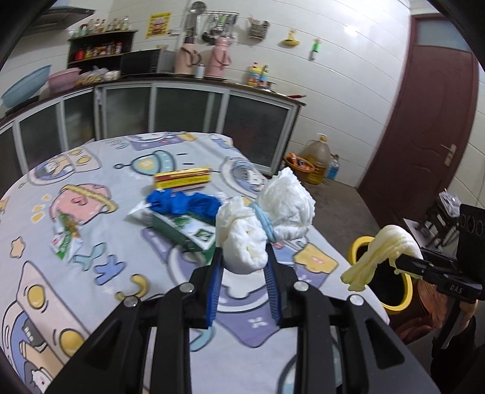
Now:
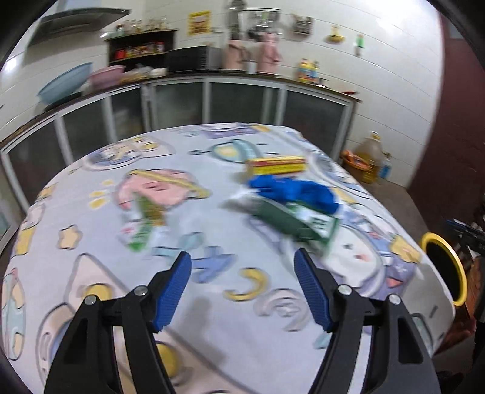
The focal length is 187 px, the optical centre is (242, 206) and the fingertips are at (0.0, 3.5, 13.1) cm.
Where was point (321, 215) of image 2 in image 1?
[209, 227]
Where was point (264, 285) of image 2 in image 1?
[145, 289]
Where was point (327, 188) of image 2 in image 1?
[218, 200]
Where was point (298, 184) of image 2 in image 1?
[187, 198]
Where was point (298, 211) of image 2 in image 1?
[188, 223]
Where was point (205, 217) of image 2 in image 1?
[110, 229]
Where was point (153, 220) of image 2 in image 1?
[71, 233]
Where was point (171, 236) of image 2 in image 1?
[84, 246]
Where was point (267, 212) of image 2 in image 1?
[157, 224]
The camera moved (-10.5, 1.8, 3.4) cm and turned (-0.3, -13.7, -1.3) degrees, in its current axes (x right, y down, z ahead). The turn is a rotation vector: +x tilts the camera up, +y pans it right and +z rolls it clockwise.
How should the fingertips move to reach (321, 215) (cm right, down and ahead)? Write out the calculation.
Same point in image 1: (209, 227)
Lens distortion: too large to triangulate
Depth ≈ 27.7 cm
Right of the camera ≈ 12.5 cm
Down from the camera ≈ 1.5 cm
Offset = (right, down, depth) - fingertips = (12.5, 1.5, 27.7) - (0.0, 3.5, 13.1) = (12.5, -2.0, 14.6) cm
Would the fingertips close on that exact spot? no
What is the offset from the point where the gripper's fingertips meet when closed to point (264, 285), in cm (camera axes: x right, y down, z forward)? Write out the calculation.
Same point in image 1: (145, 289)
Lens distortion: too large to triangulate
Depth ≈ 20.2 cm
Right of the camera ≈ 2.6 cm
Down from the camera ≈ 9.1 cm
Offset = (right, down, depth) - fingertips = (2.6, 9.1, 20.2) - (0.0, 3.5, 13.1) = (2.6, 5.6, 7.1) cm
Would the fingertips close on that exact spot? no
